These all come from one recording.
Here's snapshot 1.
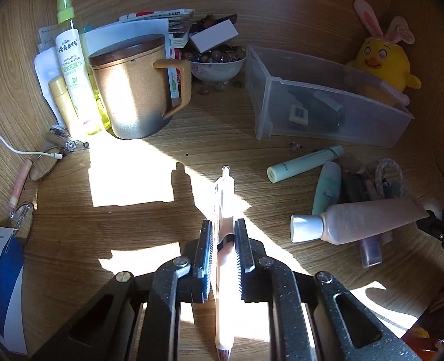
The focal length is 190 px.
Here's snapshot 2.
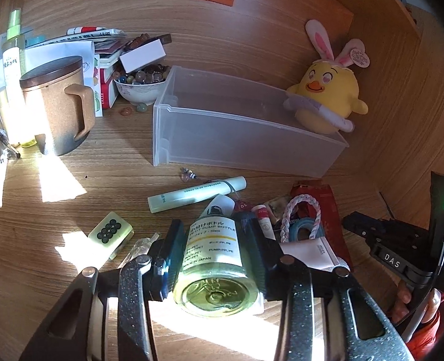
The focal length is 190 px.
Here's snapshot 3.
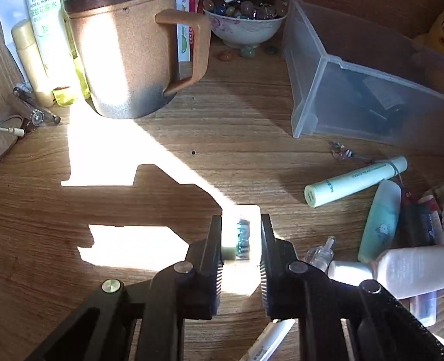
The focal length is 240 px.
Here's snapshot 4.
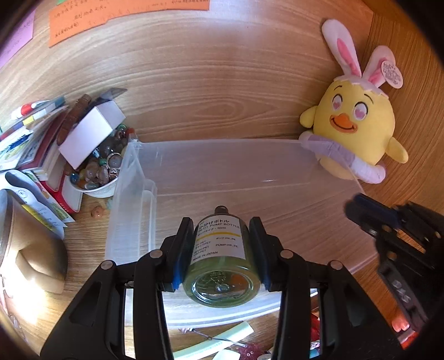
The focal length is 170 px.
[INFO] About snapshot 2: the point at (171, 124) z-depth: 18 cm.
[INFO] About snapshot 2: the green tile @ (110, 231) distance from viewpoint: 13 cm.
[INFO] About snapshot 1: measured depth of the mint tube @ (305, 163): 18 cm.
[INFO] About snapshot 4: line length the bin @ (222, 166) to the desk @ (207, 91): 11 cm.
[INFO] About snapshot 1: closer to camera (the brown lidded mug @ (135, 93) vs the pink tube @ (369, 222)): The pink tube.
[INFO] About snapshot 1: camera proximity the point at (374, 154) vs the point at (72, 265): The point at (72, 265).
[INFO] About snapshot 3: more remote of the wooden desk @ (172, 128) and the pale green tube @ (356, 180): The wooden desk.
